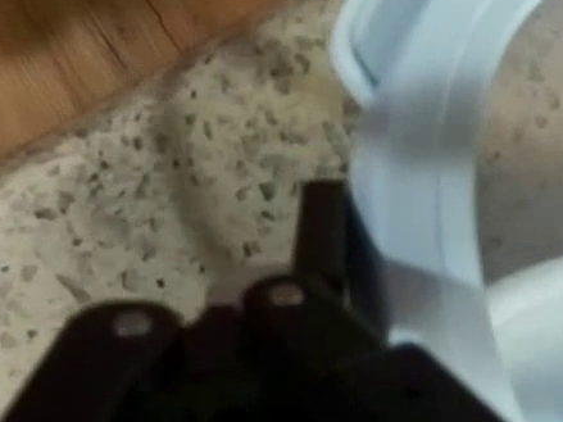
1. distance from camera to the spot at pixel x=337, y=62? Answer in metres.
Looks like 0.197 m.
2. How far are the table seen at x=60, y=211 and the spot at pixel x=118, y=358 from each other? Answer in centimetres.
Roughly 11.1 cm.
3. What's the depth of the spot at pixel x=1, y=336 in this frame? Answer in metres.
Roughly 0.215 m.
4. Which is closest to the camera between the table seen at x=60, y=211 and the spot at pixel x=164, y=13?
the table seen at x=60, y=211
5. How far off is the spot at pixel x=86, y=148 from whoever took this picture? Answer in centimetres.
About 21.5 cm.
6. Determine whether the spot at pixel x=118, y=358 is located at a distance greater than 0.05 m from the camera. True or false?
true
